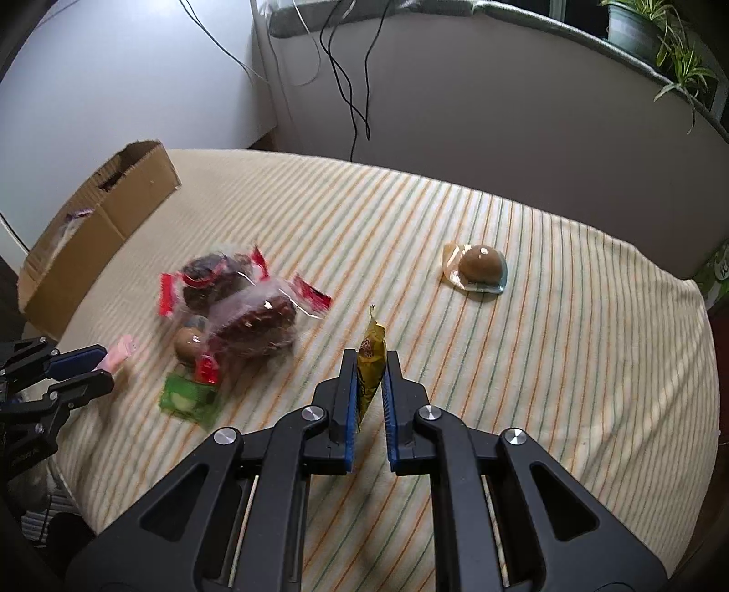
Which is farther out, pixel (x=416, y=407) or pixel (x=213, y=73)? Reply in plain English.
I'd go with pixel (x=213, y=73).
Which is farther out, pixel (x=541, y=297) or pixel (x=223, y=244)? Reply in plain English.
I'd go with pixel (x=223, y=244).
Which is farther out, pixel (x=270, y=454) or pixel (x=427, y=130)? Reply in plain English.
I'd go with pixel (x=427, y=130).
Give me the range from the camera to pixel (x=405, y=428). A rough figure will do. Reply in plain English.
That's 0.07 m.
